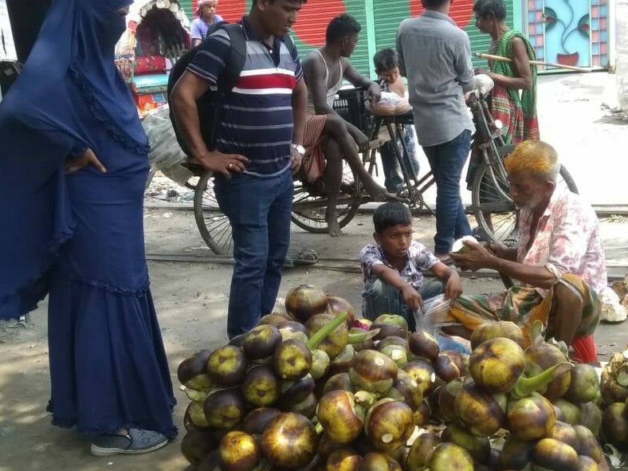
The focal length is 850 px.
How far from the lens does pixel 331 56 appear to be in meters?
6.66

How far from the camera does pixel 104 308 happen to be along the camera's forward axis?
3768mm

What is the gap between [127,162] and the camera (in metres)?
3.77

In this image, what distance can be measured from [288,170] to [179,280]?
2.47 m

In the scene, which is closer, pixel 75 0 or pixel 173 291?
pixel 75 0

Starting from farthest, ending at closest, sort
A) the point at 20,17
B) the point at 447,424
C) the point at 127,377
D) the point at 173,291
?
the point at 20,17 > the point at 173,291 > the point at 127,377 > the point at 447,424

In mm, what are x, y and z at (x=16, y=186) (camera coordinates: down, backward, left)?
(-202, -3611, 1240)

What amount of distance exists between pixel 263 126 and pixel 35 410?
6.22ft

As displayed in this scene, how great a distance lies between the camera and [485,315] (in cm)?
408

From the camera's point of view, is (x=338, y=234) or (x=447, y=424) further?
(x=338, y=234)

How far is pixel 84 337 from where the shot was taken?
3762mm

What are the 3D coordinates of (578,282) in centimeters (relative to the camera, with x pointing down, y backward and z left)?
(21, -371, -116)

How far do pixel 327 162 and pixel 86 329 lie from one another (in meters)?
3.41

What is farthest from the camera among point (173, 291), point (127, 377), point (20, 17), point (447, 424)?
point (20, 17)

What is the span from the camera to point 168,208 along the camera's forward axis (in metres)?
9.54

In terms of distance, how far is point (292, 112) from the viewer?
15.4ft

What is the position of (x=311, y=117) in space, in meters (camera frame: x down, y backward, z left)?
(-0.90, -6.52, 0.02)

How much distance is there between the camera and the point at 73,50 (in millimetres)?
3585

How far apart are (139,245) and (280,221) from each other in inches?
37.9

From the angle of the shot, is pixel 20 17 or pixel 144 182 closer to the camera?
pixel 144 182

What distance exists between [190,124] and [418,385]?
5.88 ft

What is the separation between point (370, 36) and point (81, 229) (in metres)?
13.0

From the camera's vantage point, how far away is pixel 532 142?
3.89 metres
